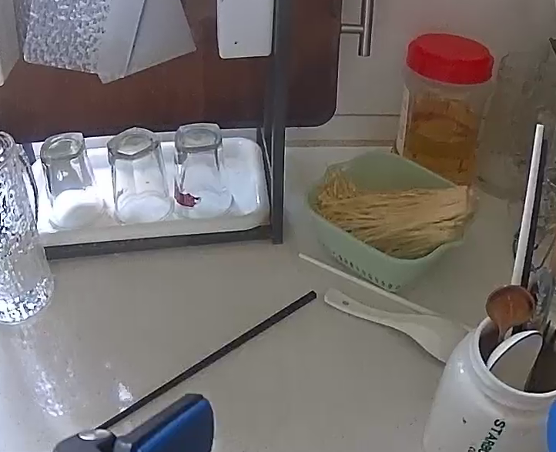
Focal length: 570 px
How far does the surface at [8, 14] sit from the surface at [124, 361] in inches? Number only. Answer: 11.7
Which sits in front relative to the camera, the surface at [165, 28] or the surface at [415, 103]? Answer: surface at [165, 28]
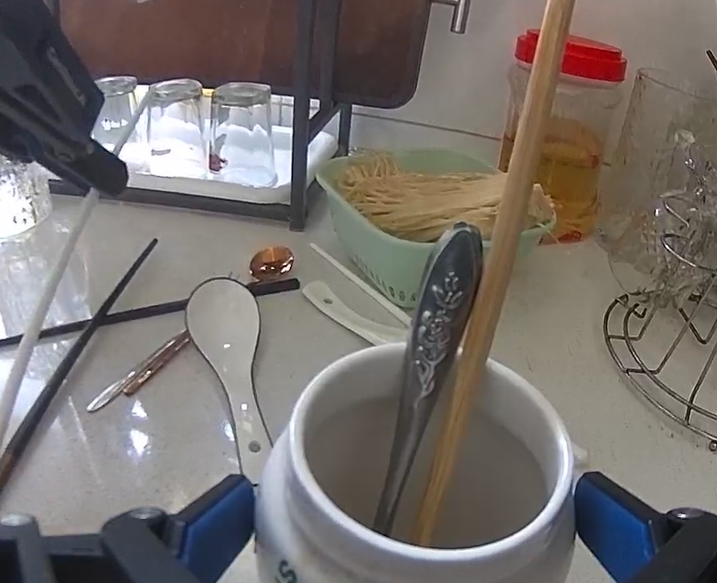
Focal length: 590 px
How far does the surface at [686, 53] sit from the surface at [65, 237] in inches? Number only. Answer: 21.7
